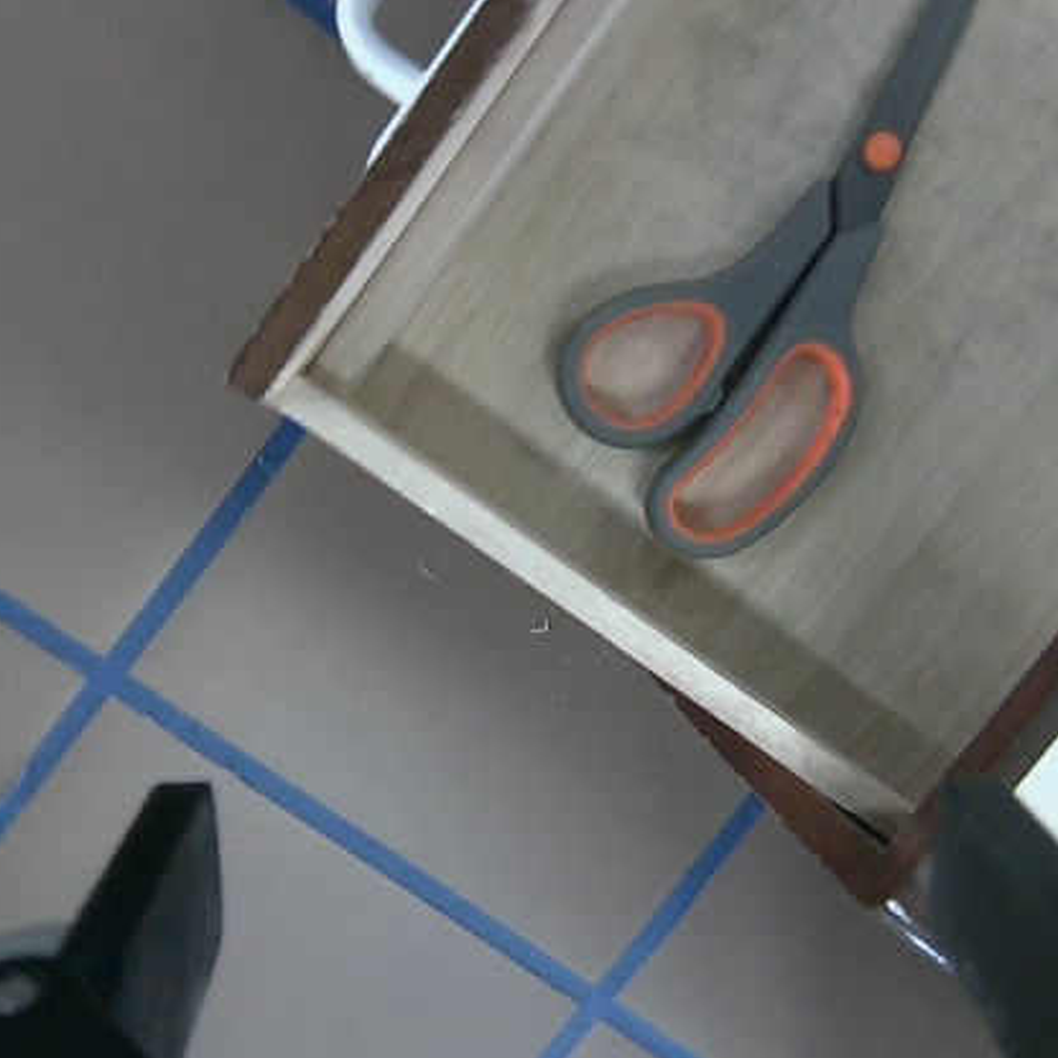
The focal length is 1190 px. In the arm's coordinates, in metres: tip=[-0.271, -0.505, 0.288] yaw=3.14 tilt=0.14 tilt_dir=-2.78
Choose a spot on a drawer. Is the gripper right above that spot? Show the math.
Drawer: at (669, 62)
Where the gripper would land: (437, 490)
Error right in the image ≈ 0.059 m
Error up in the image ≈ 0.129 m
Image right, in the arm's axes = (cos(yaw), sin(yaw)) = (cos(3.14), sin(3.14)) = (-1.000, 0.002)
Image up, in the arm's axes = (-sin(yaw), cos(yaw)) = (-0.002, -1.000)
Move = error right × image right + error up × image up = 0.059 × (-1.000, 0.002) + 0.129 × (-0.002, -1.000) = (-0.059, -0.129) m
Target = tip + move = (-0.271, -0.505) + (-0.059, -0.129) = (-0.330, -0.634) m
Length of the move = √((-0.059)² + (-0.129)²) = 0.142 m
Lined up (within 0.02 m)? 0.142 ≥ 0.02, so no
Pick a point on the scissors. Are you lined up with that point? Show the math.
Scissors: at (743, 347)
Where the gripper would land: (437, 490)
Error right in the image ≈ 0.075 m
Error up in the image ≈ 0.053 m
Image right, in the arm's axes = (cos(yaw), sin(yaw)) = (cos(3.14), sin(3.14)) = (-1.000, 0.002)
Image up, in the arm's axes = (-sin(yaw), cos(yaw)) = (-0.002, -1.000)
Move = error right × image right + error up × image up = 0.075 × (-1.000, 0.002) + 0.053 × (-0.002, -1.000) = (-0.075, -0.053) m
Target = tip + move = (-0.271, -0.505) + (-0.075, -0.053) = (-0.346, -0.558) m
Length of the move = √((-0.075)² + (-0.053)²) = 0.092 m
Lined up (within 0.02 m)? 0.092 ≥ 0.02, so no
